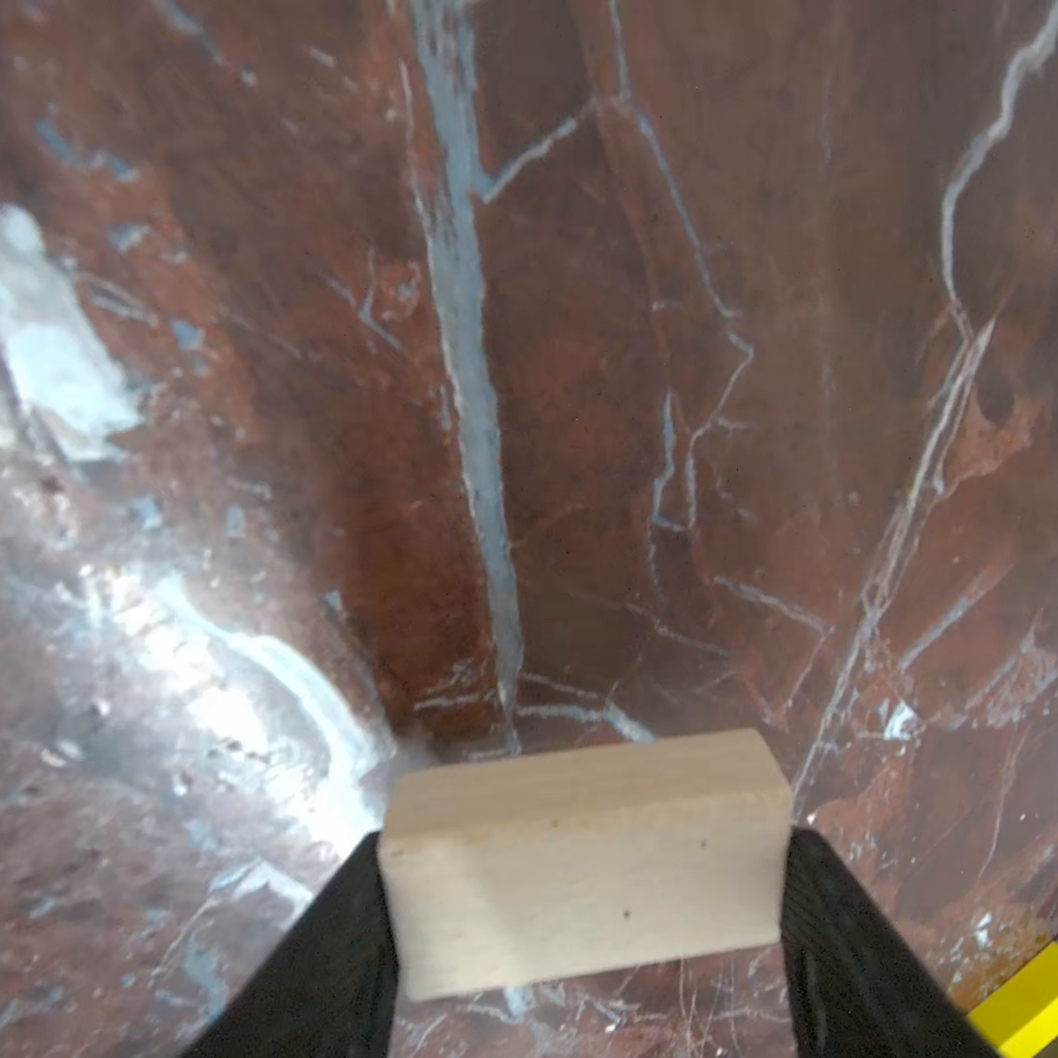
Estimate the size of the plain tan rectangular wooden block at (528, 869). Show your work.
Real span ≈ 5.7 cm
Opposite edges: (386, 889), (789, 833)
Span in pixels = sqrt((789 - 386)^2 + (889 - 833)^2) = 407 px
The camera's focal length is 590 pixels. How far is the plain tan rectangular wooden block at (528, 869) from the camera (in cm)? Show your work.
Distance = focal length * real span / span in pixels = 590 * 5.7 / 407 = 8.3 cm
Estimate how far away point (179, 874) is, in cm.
10.4
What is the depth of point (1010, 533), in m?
0.143
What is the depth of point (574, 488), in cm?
10.3
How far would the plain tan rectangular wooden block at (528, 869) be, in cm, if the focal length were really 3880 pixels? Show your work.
Distance = focal length * real span / span in pixels = 3880 * 5.7 / 407 = 54.3 cm
